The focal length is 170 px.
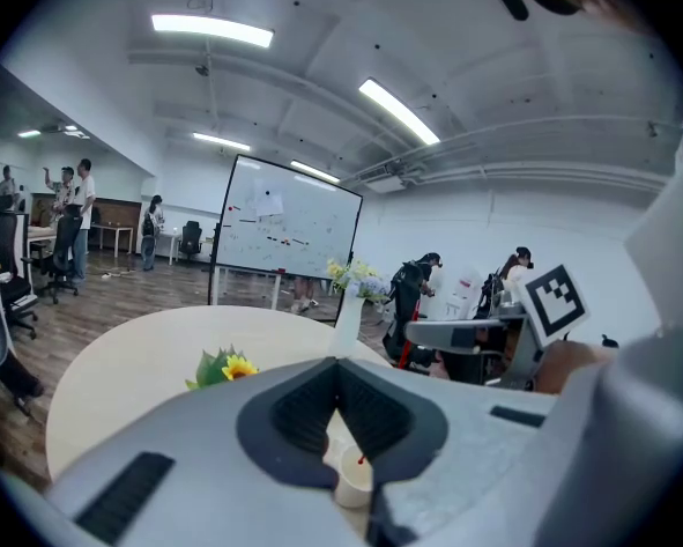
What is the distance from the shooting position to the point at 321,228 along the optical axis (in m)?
1.513

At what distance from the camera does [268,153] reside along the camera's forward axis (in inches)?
142.27

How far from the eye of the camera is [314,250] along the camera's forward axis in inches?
59.87

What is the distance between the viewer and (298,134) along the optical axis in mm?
3088

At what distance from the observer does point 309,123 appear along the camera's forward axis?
2687 mm

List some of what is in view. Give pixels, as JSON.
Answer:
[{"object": "cup", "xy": [356, 480]}]

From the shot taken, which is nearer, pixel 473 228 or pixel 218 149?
pixel 473 228

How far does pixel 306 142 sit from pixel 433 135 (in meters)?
2.900

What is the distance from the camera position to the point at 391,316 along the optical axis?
3.199 metres

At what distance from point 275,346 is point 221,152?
4.837 metres

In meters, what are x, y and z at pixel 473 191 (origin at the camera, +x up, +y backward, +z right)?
(1.422, -2.445, 2.294)

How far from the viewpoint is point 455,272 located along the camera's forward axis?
2573mm

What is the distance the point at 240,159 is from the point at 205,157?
3770 mm

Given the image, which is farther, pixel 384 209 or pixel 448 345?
pixel 384 209

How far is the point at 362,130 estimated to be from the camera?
2.416 meters

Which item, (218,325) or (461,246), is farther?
(461,246)

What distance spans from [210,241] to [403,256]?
4.551 metres

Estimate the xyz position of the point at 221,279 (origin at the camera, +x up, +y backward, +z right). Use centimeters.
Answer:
(-11.8, -302.1, -236.5)
